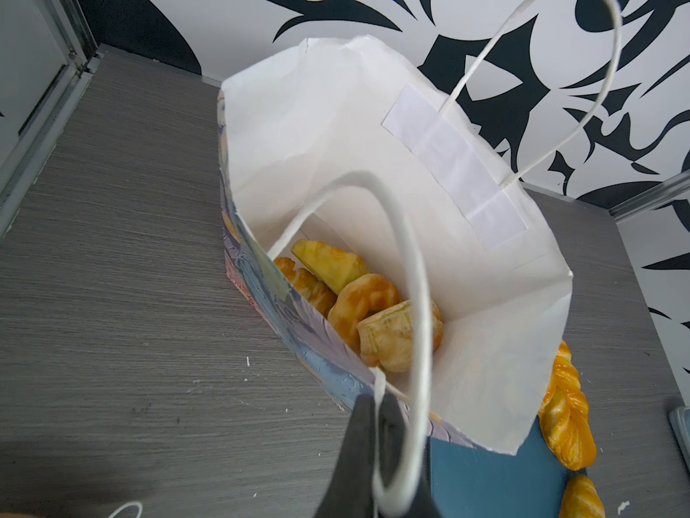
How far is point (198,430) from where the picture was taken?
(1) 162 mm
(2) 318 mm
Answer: (2)
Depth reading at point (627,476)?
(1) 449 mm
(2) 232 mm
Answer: (1)
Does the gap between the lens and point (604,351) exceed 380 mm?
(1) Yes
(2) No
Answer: (1)
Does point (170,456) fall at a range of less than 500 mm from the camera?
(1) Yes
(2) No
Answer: (1)
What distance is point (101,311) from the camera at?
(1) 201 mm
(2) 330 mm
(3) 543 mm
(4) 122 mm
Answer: (2)
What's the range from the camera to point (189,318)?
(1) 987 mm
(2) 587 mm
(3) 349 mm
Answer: (3)
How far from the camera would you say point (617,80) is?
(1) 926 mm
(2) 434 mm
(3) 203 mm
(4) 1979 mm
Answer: (2)
